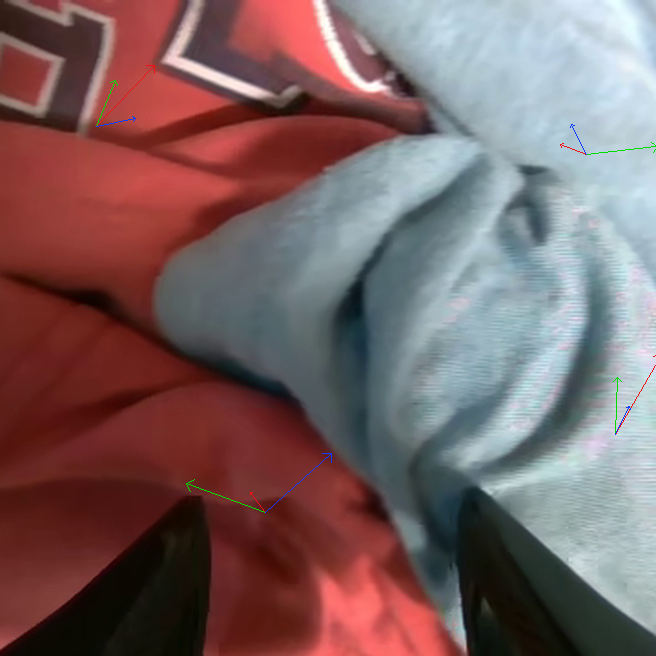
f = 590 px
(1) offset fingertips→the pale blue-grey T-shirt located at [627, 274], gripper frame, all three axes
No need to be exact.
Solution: Right 5 centimetres, then up 4 centimetres, then forward 3 centimetres
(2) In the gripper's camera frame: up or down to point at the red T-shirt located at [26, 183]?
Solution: Up
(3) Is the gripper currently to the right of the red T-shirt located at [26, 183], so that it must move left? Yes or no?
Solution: Yes
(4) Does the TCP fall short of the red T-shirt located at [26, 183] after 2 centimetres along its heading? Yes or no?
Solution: Yes
